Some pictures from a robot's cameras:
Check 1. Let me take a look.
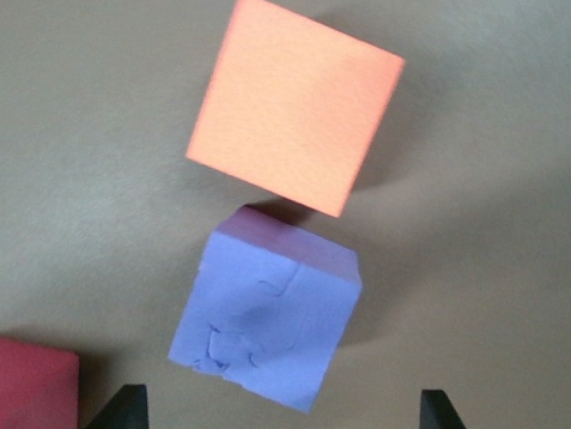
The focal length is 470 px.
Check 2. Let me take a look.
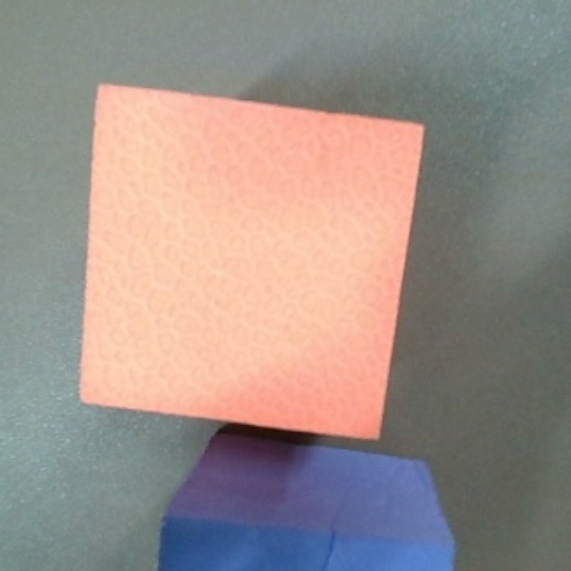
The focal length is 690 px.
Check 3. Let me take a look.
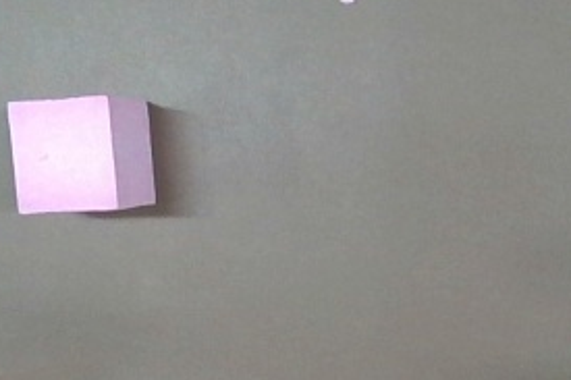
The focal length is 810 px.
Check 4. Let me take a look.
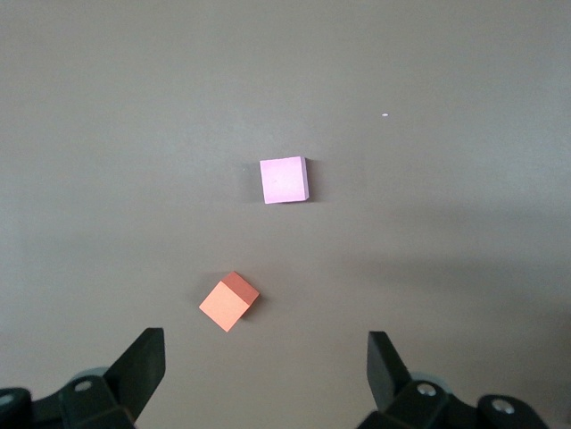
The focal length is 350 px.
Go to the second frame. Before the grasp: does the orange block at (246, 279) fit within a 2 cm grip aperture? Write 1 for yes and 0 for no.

0

